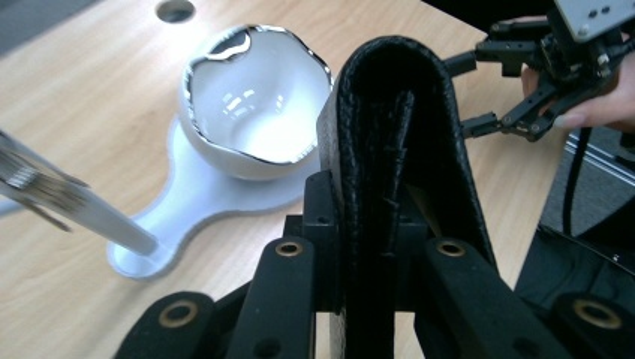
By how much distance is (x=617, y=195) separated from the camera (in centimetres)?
109.6

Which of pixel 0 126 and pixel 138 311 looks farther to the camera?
pixel 0 126

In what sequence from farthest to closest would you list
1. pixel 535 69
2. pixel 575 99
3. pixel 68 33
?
pixel 68 33, pixel 535 69, pixel 575 99

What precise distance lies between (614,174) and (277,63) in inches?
53.42

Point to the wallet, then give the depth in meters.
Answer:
(393, 141), 0.083 meters

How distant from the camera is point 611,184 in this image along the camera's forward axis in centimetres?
111.2

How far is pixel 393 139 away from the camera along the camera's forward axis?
84 millimetres

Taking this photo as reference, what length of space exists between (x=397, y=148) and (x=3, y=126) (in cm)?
43.0

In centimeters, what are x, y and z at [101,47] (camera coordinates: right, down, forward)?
(-26.3, -16.1, 39.1)

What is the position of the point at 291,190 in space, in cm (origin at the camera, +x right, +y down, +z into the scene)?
(-2.6, 1.1, 31.7)

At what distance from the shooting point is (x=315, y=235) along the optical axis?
0.079 m

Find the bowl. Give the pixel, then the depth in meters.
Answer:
(250, 102), 0.341 meters

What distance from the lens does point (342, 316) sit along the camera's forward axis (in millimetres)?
82

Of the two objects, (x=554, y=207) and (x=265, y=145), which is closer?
(x=265, y=145)

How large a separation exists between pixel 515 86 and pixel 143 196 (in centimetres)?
46.7

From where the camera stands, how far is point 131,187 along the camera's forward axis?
1.042 feet

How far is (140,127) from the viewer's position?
347mm

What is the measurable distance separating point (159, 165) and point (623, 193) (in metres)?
1.428

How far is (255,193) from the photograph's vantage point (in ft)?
1.025
